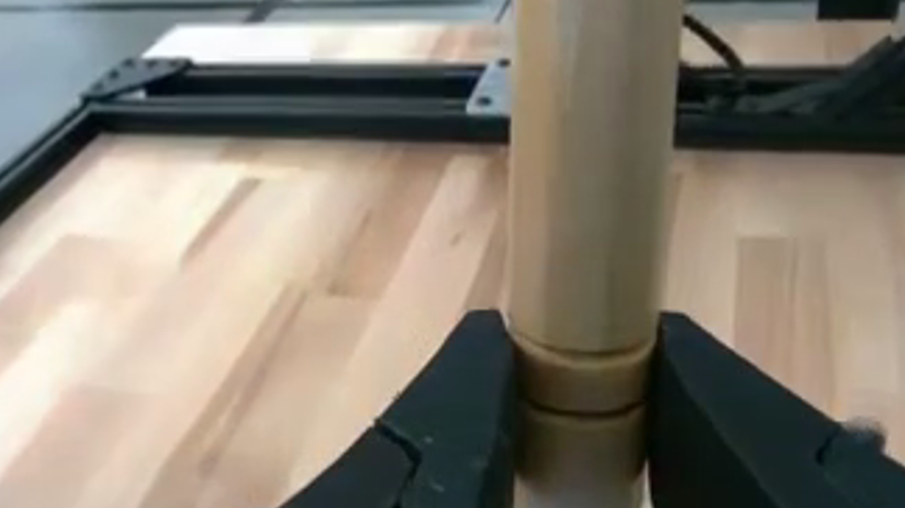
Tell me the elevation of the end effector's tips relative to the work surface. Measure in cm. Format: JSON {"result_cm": 21.9}
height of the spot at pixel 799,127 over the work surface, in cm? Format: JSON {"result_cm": 1.6}
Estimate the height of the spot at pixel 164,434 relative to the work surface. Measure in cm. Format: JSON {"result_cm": 0.0}
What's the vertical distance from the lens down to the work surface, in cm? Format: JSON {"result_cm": 29.7}
